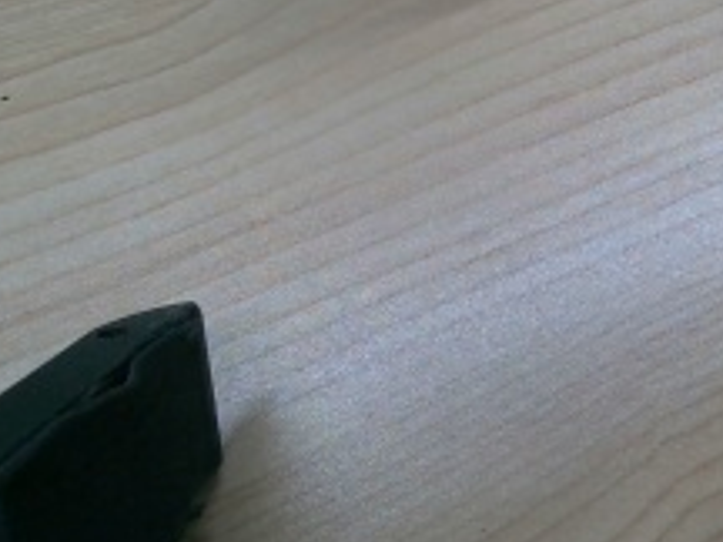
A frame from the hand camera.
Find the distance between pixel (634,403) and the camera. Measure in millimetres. ~95 millimeters
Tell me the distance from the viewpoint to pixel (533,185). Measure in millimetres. ~113 millimeters
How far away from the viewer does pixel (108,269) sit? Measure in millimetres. ~118 millimeters
